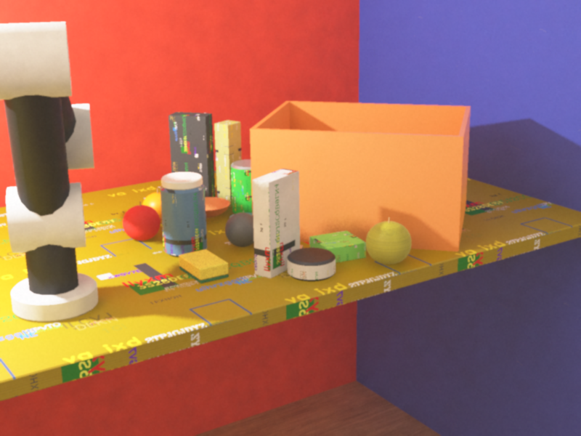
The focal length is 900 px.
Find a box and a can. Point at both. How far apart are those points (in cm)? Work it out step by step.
Box: pixel (340, 245), depth ≈ 164.6 cm
Can: pixel (311, 264), depth ≈ 154.8 cm
Difference in the image plane ≈ 6.4 cm
Depth difference = 164.6 - 154.8 = 9.8 cm
Straight-line distance = √(difference in the image plane² + depth difference²) = √(6.4² + 9.8²) = 11.7 cm
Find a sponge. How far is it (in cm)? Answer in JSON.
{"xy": [203, 266], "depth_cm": 155.9}
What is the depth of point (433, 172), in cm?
165.9
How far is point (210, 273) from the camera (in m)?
1.560
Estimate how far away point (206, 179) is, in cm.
196.8
